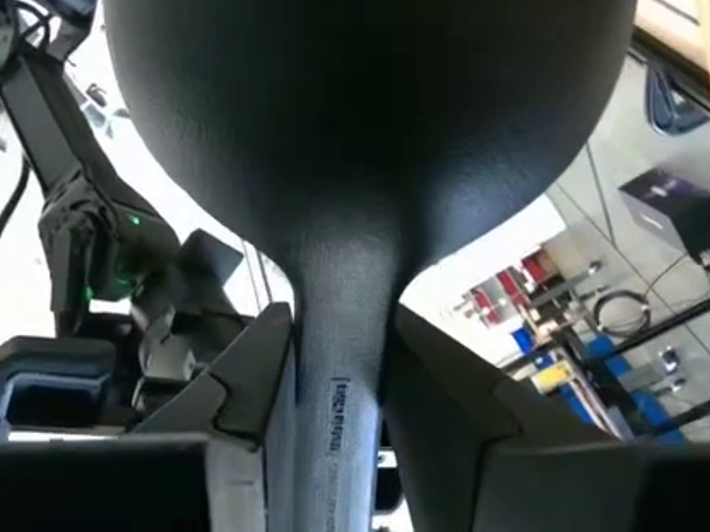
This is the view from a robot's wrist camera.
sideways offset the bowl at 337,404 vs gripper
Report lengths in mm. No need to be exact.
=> left: 2
